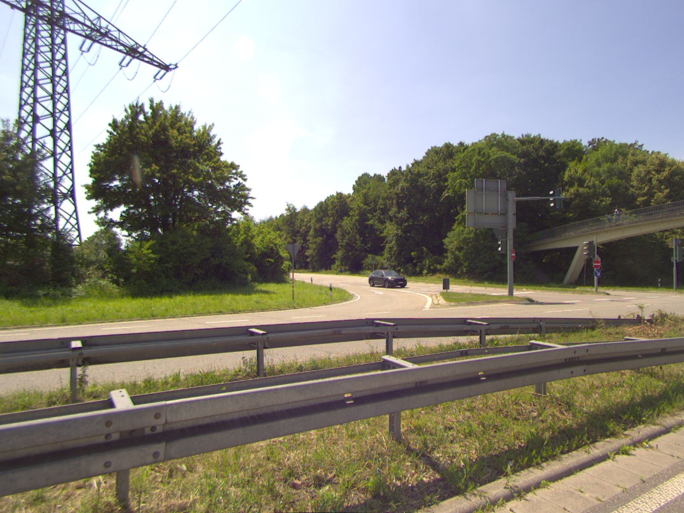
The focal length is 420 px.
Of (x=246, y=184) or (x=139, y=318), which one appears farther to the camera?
(x=246, y=184)

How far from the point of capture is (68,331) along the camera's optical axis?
33.6 feet

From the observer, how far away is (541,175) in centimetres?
5872

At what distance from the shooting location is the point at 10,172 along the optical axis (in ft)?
63.1

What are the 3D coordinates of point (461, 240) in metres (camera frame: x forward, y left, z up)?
(55.54, -15.50, 2.06)

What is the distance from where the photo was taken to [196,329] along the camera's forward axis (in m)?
10.1

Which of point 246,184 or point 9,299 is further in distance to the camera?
point 246,184

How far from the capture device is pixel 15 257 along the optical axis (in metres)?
21.0

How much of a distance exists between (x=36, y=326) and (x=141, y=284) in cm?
917

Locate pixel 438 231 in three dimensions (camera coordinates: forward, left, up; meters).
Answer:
(68.66, -15.60, 3.86)

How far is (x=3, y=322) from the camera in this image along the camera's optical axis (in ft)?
38.4

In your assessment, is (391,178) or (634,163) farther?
(391,178)

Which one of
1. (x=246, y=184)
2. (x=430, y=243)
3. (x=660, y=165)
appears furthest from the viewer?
(x=430, y=243)

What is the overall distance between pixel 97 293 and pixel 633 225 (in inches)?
1767

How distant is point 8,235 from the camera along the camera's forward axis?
21294mm

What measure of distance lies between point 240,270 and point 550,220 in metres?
42.9

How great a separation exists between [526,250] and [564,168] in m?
11.5

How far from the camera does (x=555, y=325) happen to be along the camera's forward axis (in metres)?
8.94

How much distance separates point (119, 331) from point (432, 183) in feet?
193

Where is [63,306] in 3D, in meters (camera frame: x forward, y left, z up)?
(14.65, 9.96, -1.72)

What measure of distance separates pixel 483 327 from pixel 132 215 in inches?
1062

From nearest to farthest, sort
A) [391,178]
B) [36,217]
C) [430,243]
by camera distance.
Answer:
1. [36,217]
2. [430,243]
3. [391,178]

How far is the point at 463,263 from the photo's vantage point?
56.3 metres
